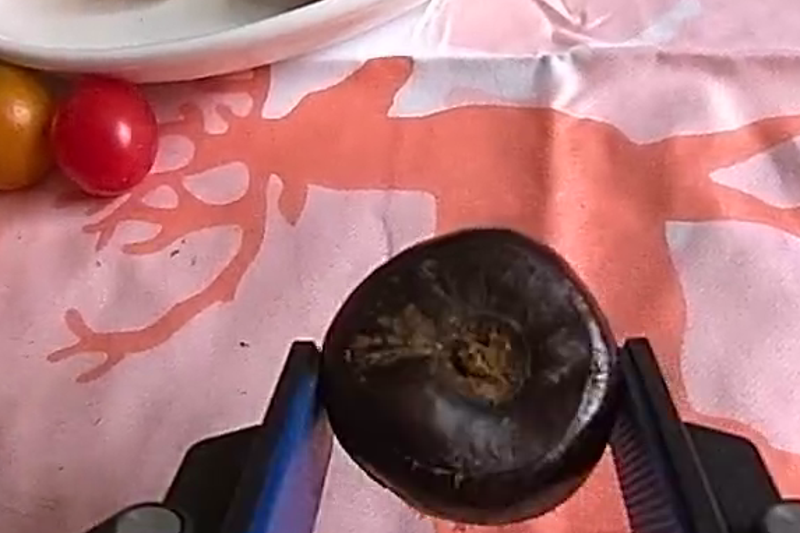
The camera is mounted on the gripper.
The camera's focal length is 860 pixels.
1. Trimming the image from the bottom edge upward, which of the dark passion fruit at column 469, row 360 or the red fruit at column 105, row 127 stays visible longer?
the red fruit
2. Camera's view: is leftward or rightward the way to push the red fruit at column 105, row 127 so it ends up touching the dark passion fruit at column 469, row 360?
rightward
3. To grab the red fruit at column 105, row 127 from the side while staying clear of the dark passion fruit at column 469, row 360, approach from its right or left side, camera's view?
left
